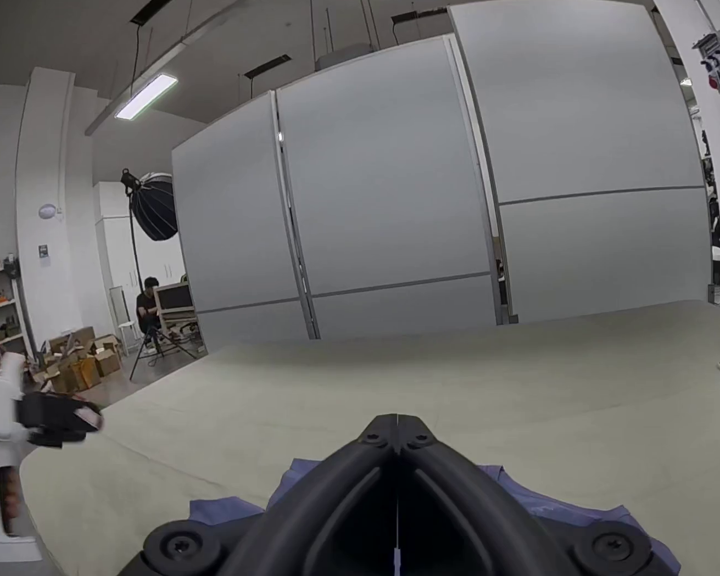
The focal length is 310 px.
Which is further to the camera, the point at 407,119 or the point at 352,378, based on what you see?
the point at 407,119

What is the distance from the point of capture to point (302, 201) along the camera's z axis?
1.618m

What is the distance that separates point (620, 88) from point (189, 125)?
9.729 metres

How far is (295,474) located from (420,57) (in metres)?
1.702

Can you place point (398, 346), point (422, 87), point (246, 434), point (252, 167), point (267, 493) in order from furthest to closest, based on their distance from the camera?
point (252, 167), point (422, 87), point (398, 346), point (246, 434), point (267, 493)

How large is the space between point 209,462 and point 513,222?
1.392m

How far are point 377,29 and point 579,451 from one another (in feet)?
25.110

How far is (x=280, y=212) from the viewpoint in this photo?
1670 millimetres

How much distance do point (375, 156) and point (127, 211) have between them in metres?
5.900

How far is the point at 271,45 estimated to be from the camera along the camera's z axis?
17.375ft

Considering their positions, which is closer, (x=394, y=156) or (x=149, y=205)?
(x=394, y=156)

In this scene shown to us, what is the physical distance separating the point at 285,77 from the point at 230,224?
7035 millimetres

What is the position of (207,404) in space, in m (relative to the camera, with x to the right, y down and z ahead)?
(-0.446, 0.329, 0.799)

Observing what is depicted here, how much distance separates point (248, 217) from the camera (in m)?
1.754

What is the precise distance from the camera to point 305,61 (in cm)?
614.5

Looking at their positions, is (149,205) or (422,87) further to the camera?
(149,205)

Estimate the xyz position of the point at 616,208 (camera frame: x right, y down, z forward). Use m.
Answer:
(1.155, -0.374, 1.068)

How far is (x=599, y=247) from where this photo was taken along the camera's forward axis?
1.131 meters

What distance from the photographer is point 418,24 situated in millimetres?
5161

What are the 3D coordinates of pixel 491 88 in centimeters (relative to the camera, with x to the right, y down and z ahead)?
(58.2, -93.8, 117.2)

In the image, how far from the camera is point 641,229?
3.394 ft

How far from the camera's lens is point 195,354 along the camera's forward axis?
11.225 ft

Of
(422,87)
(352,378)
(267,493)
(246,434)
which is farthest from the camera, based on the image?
(422,87)
